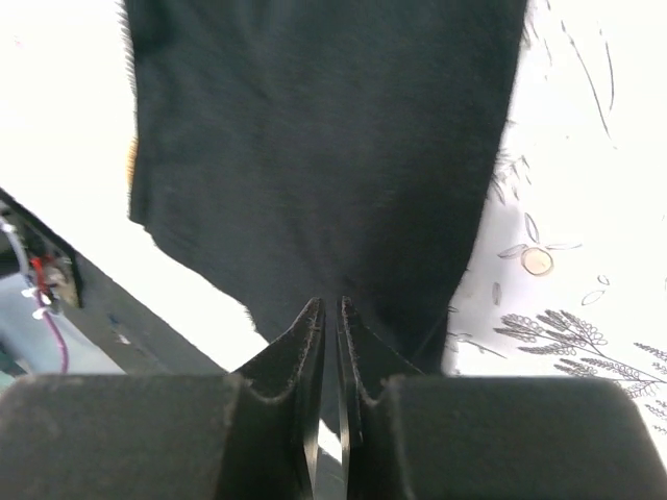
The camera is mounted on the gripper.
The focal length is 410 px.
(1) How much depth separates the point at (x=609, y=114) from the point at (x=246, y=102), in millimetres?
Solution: 67 mm
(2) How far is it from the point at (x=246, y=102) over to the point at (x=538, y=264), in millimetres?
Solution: 129 mm
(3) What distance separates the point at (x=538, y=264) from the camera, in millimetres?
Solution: 129 mm
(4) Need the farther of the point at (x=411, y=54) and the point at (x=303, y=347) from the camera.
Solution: the point at (x=411, y=54)
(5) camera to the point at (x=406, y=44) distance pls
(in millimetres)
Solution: 124 mm
